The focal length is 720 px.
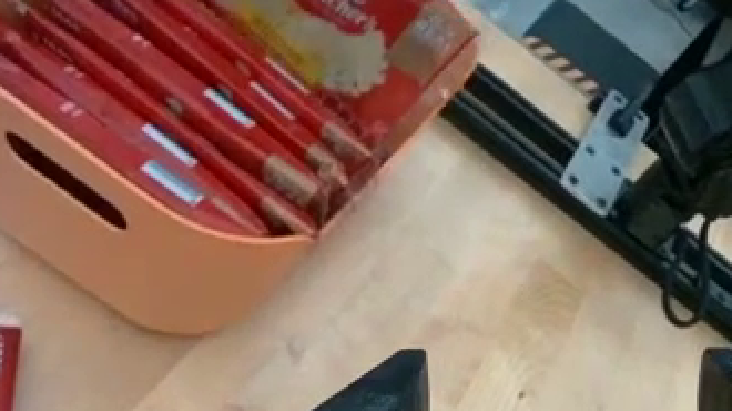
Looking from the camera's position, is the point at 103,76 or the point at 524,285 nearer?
the point at 103,76

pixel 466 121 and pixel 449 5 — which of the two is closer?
pixel 449 5

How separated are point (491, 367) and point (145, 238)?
24.0 cm

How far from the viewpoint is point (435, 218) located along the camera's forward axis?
53.0 cm

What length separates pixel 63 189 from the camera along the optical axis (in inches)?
13.18

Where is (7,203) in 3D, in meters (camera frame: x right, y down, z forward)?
(-0.161, 0.000, 0.367)

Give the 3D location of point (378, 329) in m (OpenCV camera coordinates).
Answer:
(0.009, 0.077, 0.449)

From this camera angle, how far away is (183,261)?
32.8 cm

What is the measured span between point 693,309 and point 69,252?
0.472m

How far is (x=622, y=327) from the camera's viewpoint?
0.535m

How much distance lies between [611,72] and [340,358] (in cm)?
237.4

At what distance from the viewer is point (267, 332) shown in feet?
1.376

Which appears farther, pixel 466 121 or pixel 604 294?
pixel 466 121

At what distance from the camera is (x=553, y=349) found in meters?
0.494

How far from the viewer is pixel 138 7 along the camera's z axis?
0.383m

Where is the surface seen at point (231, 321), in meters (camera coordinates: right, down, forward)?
(-0.068, 0.061, 0.392)

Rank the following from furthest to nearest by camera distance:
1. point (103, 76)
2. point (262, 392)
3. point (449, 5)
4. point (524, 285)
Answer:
1. point (524, 285)
2. point (449, 5)
3. point (262, 392)
4. point (103, 76)

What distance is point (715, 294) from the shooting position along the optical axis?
576mm

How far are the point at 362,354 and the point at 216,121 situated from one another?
0.160 metres

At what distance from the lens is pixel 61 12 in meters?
0.372

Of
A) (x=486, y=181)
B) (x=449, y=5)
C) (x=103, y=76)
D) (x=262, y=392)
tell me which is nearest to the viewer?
(x=103, y=76)

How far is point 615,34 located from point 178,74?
267.2 centimetres

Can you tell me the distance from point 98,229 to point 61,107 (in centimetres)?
5.4
